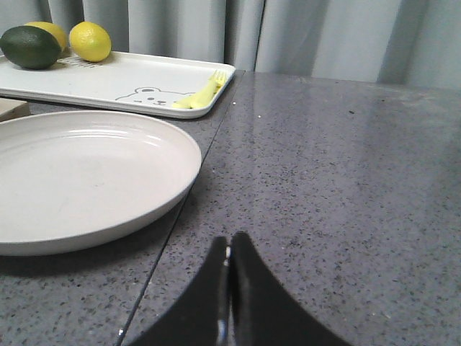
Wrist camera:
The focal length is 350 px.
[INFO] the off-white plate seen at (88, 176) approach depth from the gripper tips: 17 centimetres
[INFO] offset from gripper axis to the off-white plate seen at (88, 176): left by 12 centimetres, down by 4 centimetres
